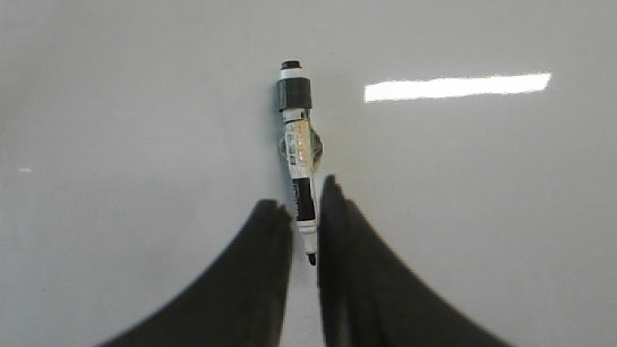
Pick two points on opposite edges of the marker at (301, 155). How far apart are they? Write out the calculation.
Real size ~ 13.6 cm
Endpoints: (296, 60), (308, 259)
Size in pixels = sqrt((308 - 296)**2 + (259 - 60)**2) = 199 px
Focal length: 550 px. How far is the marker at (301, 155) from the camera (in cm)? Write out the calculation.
Distance from the camera = focal length * real size / size in pixels = 550 * 13.6 / 199 = 37.6 cm
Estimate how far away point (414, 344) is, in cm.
6.8
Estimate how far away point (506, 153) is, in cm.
39.2
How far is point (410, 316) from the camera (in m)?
0.08
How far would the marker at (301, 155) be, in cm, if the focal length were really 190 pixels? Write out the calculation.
Distance from the camera = focal length * real size / size in pixels = 190 * 13.6 / 199 = 13.0 cm
